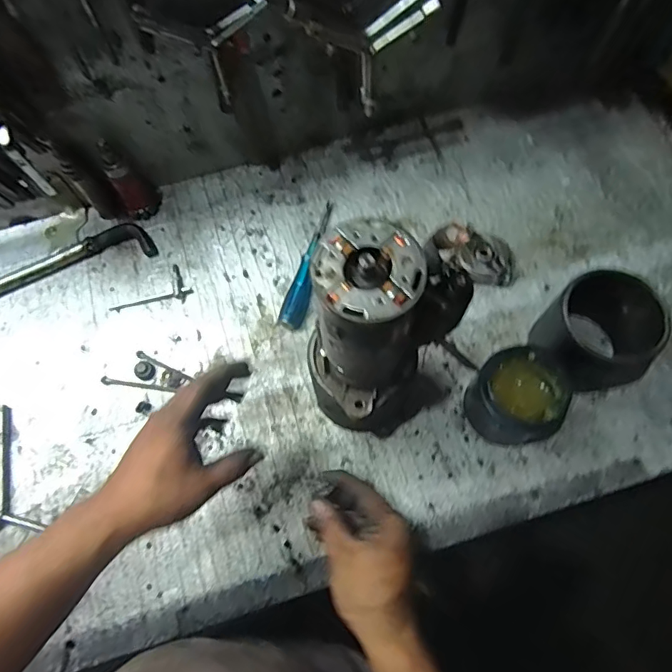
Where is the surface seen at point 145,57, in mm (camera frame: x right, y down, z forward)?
(-207, -302, 538)

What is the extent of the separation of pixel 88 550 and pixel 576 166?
2.483ft

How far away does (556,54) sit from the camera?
2.284ft

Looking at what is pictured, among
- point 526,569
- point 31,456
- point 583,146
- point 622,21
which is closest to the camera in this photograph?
point 31,456

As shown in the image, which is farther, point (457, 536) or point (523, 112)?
point (523, 112)

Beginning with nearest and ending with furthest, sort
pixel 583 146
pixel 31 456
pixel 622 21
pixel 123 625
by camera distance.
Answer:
pixel 123 625 < pixel 31 456 < pixel 622 21 < pixel 583 146

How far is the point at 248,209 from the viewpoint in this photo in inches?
28.10

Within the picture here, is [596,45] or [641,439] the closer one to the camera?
[641,439]

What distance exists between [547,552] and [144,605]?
5.525 feet

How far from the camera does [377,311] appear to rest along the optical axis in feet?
1.03

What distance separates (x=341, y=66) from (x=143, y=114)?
0.26 metres

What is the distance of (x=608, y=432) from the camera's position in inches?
22.63

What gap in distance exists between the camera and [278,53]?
1.955ft

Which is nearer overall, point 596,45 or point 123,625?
point 123,625

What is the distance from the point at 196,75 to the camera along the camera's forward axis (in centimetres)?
60.1

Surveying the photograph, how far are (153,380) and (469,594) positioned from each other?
1309 millimetres

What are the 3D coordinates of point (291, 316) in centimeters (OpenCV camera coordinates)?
(-5.7, -2.5, 63.1)

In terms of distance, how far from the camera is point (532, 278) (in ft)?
2.14

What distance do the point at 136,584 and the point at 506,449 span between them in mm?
438

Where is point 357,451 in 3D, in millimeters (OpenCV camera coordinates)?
(25, 136, 580)

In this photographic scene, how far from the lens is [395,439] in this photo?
585 mm

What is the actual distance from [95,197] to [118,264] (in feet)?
0.31

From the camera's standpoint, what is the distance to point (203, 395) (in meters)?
0.42
